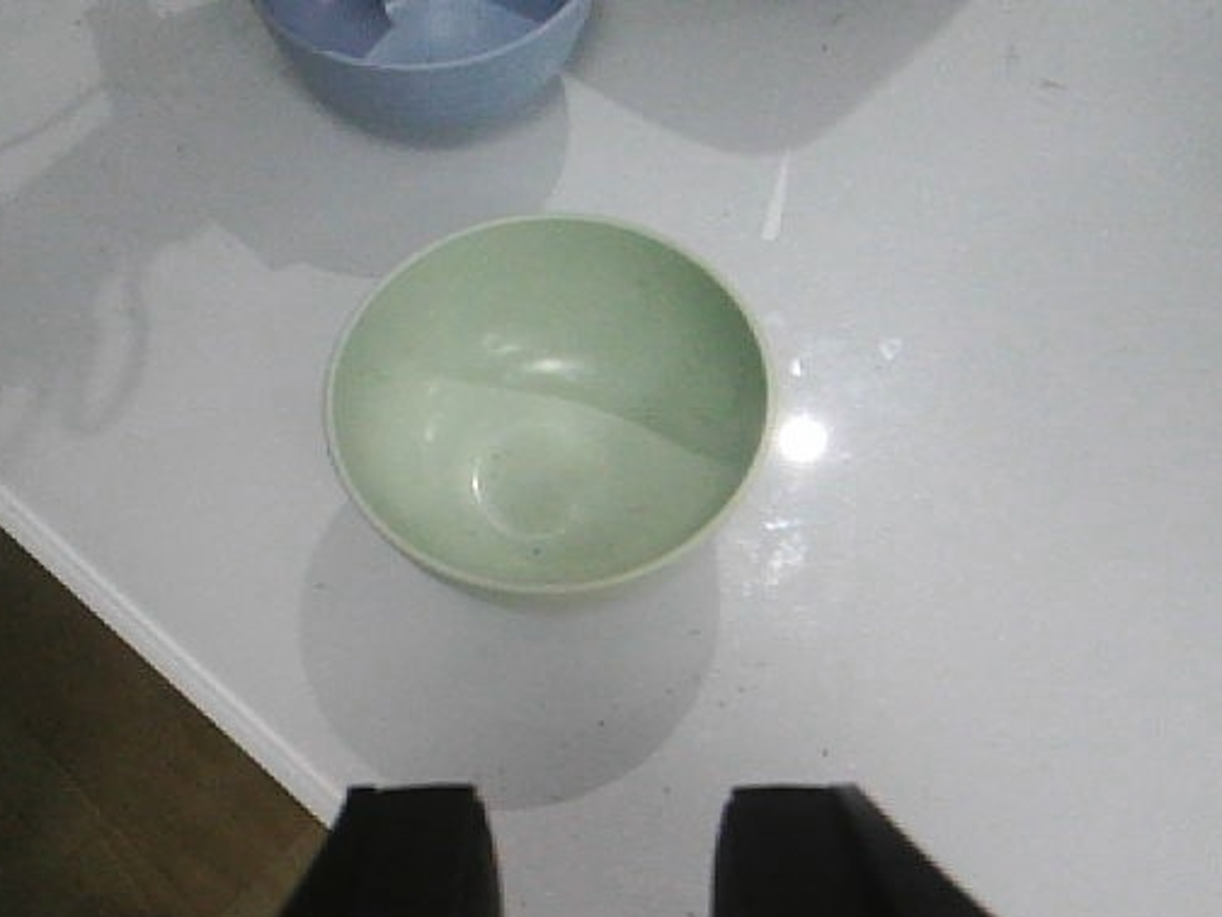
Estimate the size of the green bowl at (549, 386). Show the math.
Physical size ≈ 13.0 cm
Edge pixels: (328, 405), (767, 405)
Apparent size = 767 − 328 = 439 px
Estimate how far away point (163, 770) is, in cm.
116.8
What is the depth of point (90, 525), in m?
0.408
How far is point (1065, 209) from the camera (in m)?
0.462
